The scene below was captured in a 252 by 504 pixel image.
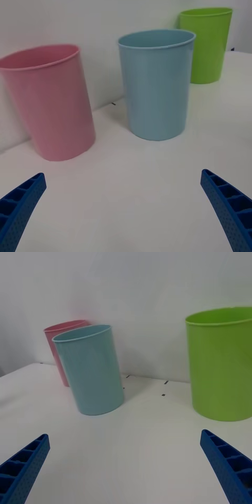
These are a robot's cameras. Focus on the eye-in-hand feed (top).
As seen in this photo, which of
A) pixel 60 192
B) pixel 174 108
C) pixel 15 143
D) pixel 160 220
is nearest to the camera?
pixel 160 220

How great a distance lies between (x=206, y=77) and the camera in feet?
2.332

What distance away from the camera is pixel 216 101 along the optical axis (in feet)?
2.034

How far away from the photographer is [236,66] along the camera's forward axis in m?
0.817

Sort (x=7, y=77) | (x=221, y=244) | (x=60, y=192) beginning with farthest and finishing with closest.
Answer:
(x=60, y=192)
(x=7, y=77)
(x=221, y=244)

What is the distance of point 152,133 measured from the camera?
0.491 m

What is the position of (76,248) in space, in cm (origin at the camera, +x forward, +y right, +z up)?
(31.9, -7.5, -18.7)

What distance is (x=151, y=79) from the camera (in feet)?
1.337

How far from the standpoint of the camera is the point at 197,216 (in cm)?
33.6

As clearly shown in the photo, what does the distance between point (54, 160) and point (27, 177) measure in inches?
2.64

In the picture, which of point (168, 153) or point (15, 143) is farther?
point (15, 143)

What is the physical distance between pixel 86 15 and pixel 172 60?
0.904 ft

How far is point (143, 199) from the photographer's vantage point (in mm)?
376

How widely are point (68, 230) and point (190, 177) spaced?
24.1 centimetres

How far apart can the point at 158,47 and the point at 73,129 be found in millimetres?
242

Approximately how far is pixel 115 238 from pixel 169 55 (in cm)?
32.6

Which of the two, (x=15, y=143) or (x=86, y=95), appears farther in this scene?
(x=15, y=143)

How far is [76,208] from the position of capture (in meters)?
0.377

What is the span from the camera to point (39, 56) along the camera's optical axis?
18.81 inches

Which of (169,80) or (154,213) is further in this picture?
(169,80)

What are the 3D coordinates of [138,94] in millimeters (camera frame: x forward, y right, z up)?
(439, 28, 68)

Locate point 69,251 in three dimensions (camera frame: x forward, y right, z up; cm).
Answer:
(31.7, -8.6, -19.0)

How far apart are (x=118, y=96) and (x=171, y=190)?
0.395 m
